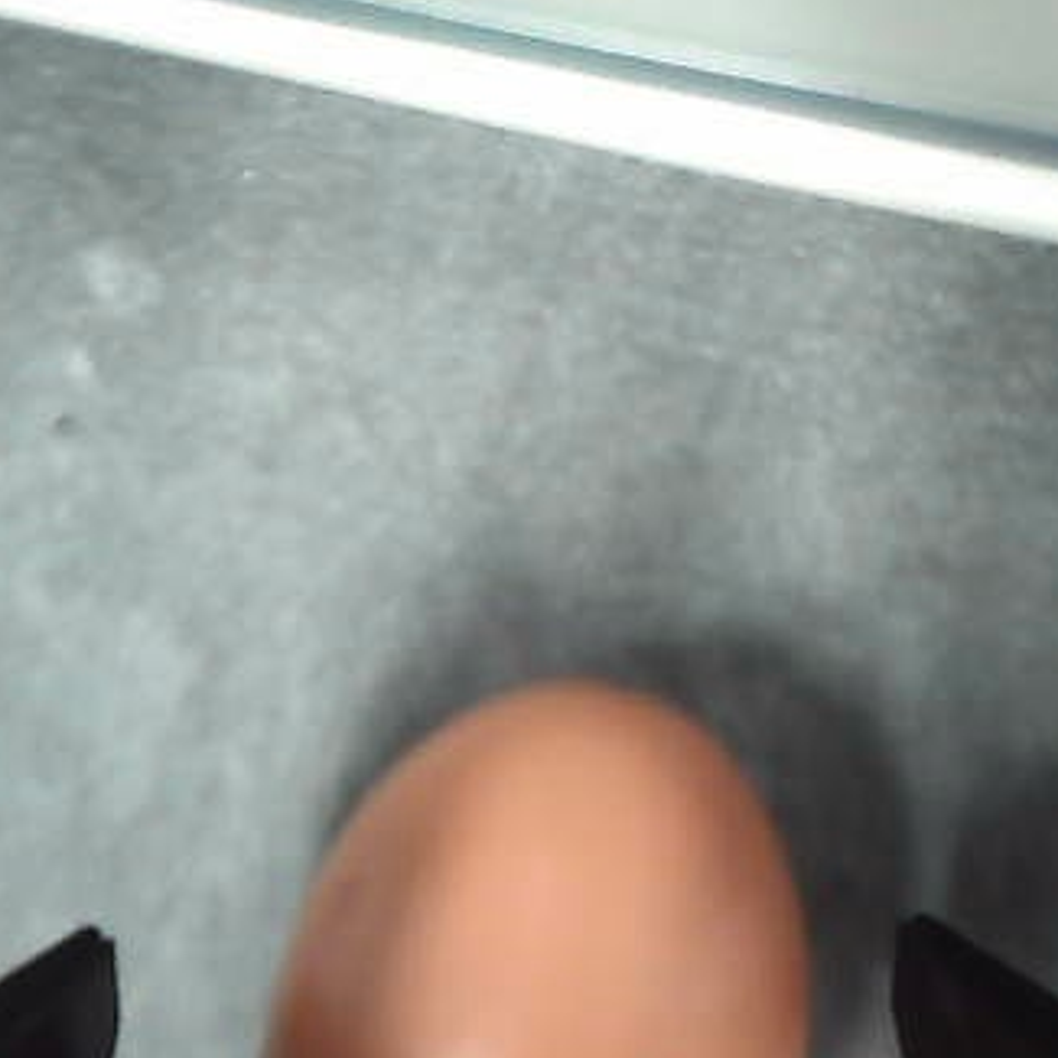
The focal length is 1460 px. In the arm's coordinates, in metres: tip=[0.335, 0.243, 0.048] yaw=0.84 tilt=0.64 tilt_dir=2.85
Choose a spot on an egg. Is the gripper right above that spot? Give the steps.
Egg: at (538, 1020)
Spot straight below the gripper: (516, 969)
Offset right in the picture ≈ 0.006 m
Offset up in the picture ≈ -0.004 m
Picture right, in the arm's axes = (cos(yaw), sin(yaw)) = (cos(0.84), sin(0.84)) = (0.667, 0.745)
Picture up, in the arm's axes = (-sin(yaw), cos(yaw)) = (-0.745, 0.667)
Move = offset right × picture right + offset up × picture up = 0.006 × (0.667, 0.745) + (-0.004) × (-0.745, 0.667) = (0.007, 0.002) m
Goal = tip + move = (0.335, 0.243) + (0.007, 0.002) = (0.342, 0.245) m
Distance to move = √(0.007² + 0.002²) = 0.007 m
Lined up (within 0.02 m)? 0.007 < 0.02, so yes
